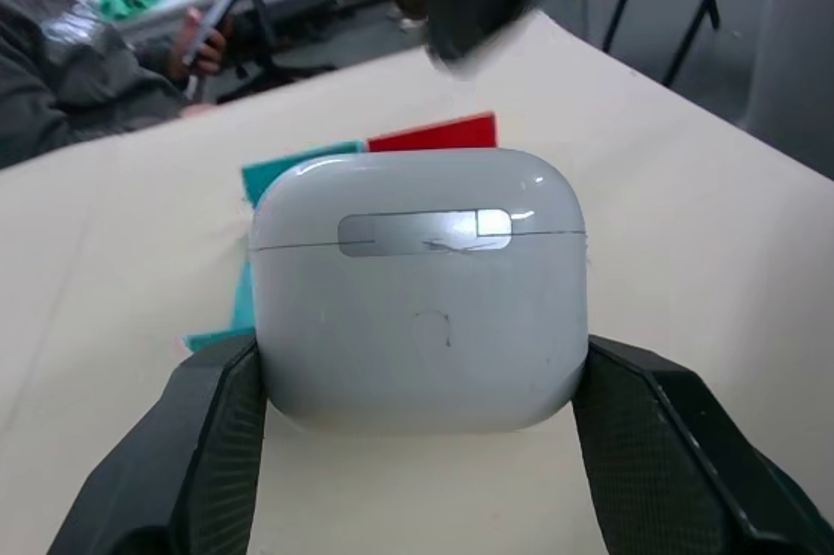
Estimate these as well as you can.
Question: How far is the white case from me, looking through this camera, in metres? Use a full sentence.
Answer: The white case has a depth from the camera of 0.088 m.

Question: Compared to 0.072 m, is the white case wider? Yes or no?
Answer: no

